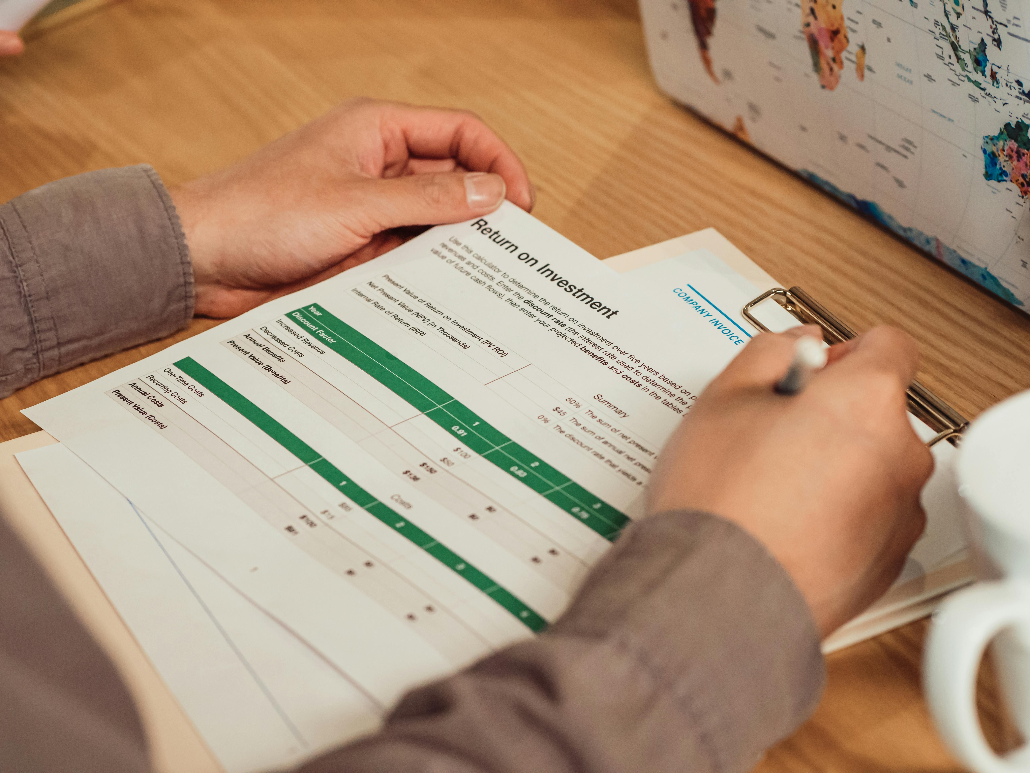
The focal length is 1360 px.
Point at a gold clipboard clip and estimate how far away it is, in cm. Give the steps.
Location: (845, 333)
Opposite edges: (768, 290), (962, 432)
Span in pixels = √((962 - 768)² + (432 - 290)²) = 240 px
Physical span ≈ 9.0 cm
Distance from the camera = focal length × physical span / span in pixels = 1360 × 9.0 / 240 = 51.0 cm
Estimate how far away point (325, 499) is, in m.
0.493
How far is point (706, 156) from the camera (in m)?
0.670
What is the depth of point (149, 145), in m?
0.702
